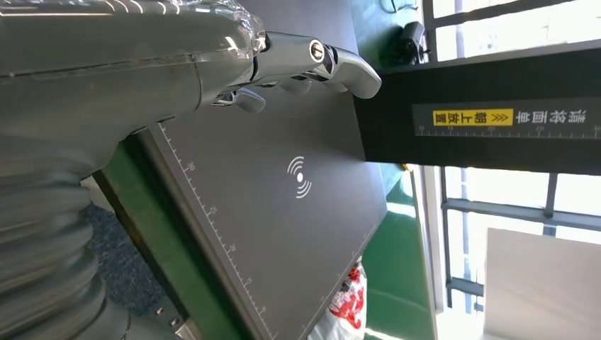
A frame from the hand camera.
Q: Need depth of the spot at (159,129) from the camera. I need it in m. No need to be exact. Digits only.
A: 0.22
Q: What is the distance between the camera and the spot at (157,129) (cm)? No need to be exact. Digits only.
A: 22
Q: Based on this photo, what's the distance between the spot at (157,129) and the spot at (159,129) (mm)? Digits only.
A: 1
